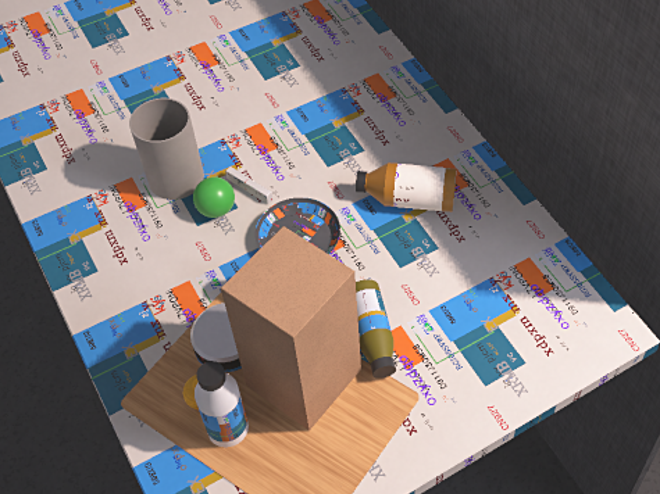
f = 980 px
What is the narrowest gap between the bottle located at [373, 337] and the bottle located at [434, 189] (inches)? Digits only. 5
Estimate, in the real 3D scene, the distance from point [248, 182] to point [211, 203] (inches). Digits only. 3
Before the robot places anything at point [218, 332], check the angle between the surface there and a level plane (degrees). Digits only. 0
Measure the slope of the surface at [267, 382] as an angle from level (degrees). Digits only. 90
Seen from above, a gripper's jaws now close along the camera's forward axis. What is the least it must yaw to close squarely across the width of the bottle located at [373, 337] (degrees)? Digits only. 78
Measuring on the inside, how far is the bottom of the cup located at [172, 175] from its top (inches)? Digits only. 5
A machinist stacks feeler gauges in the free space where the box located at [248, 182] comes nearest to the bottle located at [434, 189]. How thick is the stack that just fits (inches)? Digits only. 5
